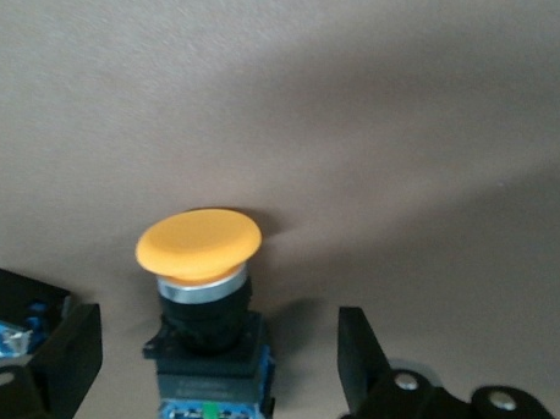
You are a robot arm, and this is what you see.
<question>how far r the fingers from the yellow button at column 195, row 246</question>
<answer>I estimate 3.8 centimeters.</answer>
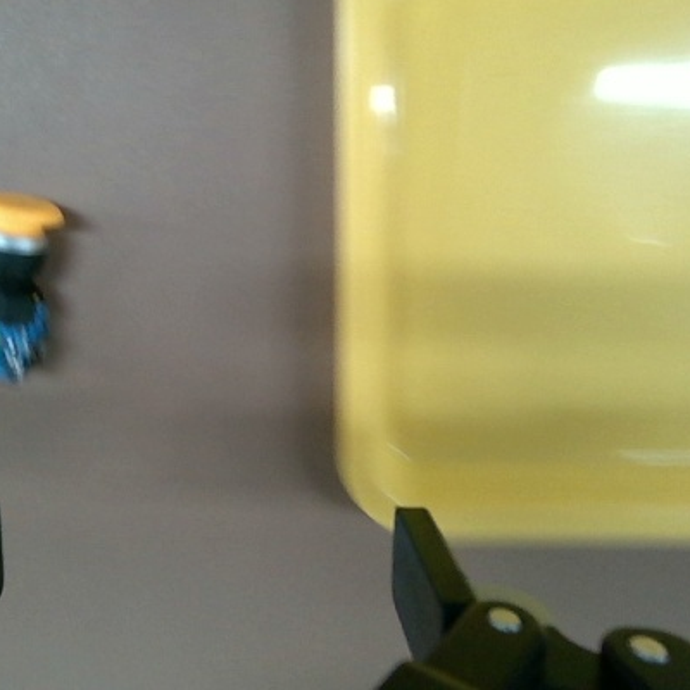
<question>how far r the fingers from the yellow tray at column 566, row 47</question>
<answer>I estimate 24.4 centimeters.</answer>
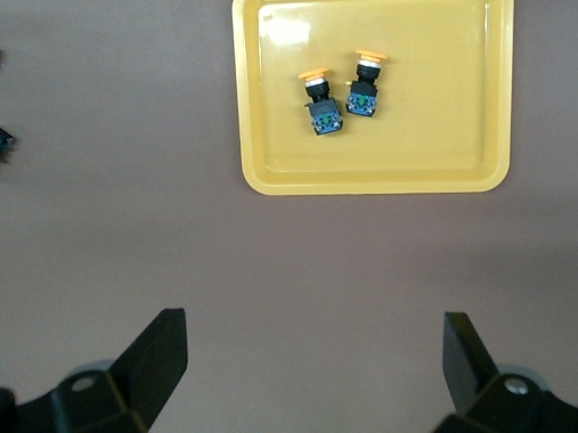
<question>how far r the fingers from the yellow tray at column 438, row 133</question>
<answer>I estimate 43.5 centimeters.</answer>
